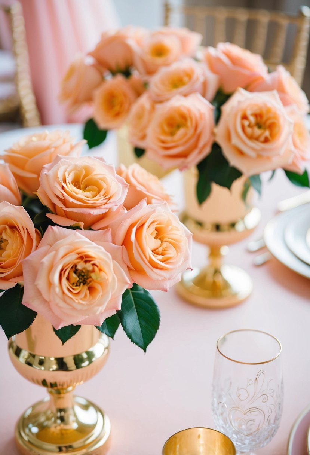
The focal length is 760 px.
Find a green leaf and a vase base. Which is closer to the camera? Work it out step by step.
Green leaf: pixel (139, 315), depth ≈ 69.9 cm
Vase base: pixel (215, 286), depth ≈ 95.9 cm
Depths: 69.9 < 95.9
Closer to the camera: green leaf
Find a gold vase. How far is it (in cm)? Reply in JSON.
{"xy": [217, 236], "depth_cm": 95.4}
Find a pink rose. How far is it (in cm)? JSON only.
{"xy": [75, 277], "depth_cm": 64.1}
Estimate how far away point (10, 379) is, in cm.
82.3
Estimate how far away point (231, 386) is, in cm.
70.2
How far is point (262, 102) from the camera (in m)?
0.85
